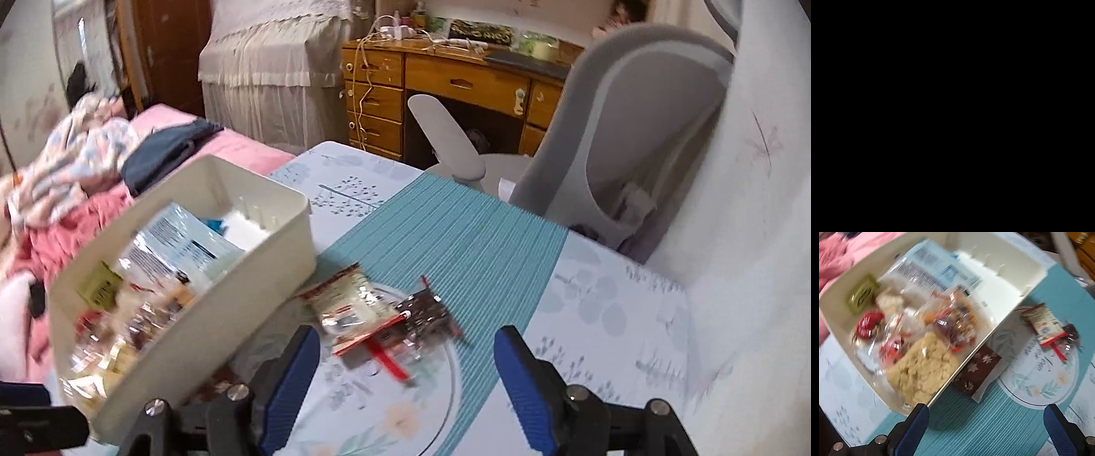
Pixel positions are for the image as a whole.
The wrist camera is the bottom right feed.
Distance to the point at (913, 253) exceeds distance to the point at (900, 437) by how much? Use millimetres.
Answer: 178
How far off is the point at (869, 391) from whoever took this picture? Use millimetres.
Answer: 218
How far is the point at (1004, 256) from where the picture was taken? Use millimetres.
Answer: 262
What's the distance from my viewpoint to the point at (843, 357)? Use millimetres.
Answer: 231
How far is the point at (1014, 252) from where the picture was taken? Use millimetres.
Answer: 241
